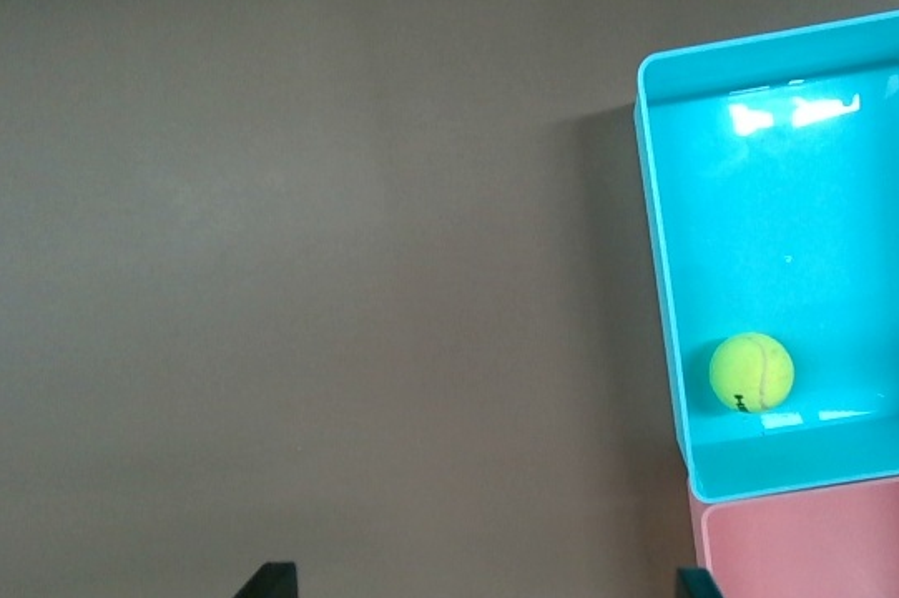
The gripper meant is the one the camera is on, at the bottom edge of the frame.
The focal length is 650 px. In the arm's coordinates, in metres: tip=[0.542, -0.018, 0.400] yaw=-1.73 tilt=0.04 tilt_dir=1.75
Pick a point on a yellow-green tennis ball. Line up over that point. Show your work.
Yellow-green tennis ball: at (753, 371)
Spot straight below the gripper: (536, 356)
Error right in the image ≈ 0.171 m
Error up in the image ≈ -0.005 m
Image right, in the arm's axes = (cos(yaw), sin(yaw)) = (cos(-1.73), sin(-1.73)) = (-0.159, -0.987)
Image up, in the arm's axes = (-sin(yaw), cos(yaw)) = (0.987, -0.159)
Move = error right * image right + error up * image up = 0.171 * (-0.159, -0.987) + (-0.005) * (0.987, -0.159) = (-0.032, -0.168) m
New position = tip + move = (0.542, -0.018) + (-0.032, -0.168) = (0.510, -0.186) m
Distance to move = sqrt((-0.032)^2 + (-0.168)^2) = 0.171 m
Lined up before the move (within 0.02 m)? 0.171 >= 0.02, so no
